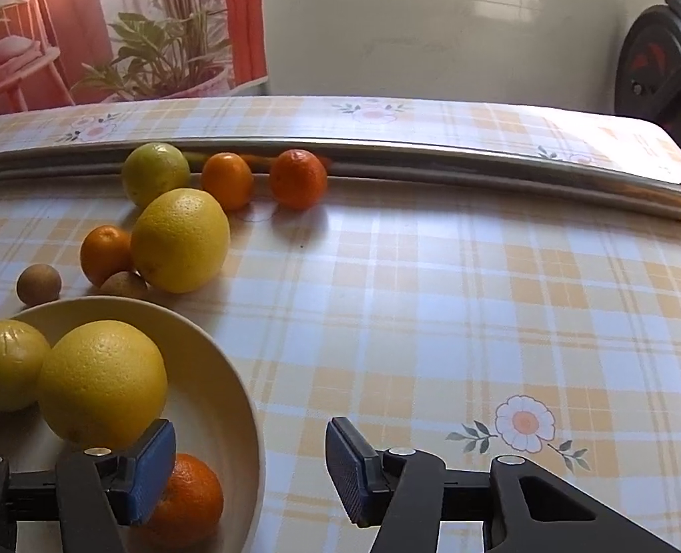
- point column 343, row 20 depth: 127.9 cm.
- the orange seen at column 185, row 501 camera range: 15.9 cm.
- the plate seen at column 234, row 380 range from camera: 20.7 cm.
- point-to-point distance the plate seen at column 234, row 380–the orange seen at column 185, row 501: 6.0 cm.
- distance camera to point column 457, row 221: 32.7 cm.
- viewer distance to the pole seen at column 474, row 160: 33.8 cm.
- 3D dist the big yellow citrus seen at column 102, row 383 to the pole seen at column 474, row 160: 27.8 cm.
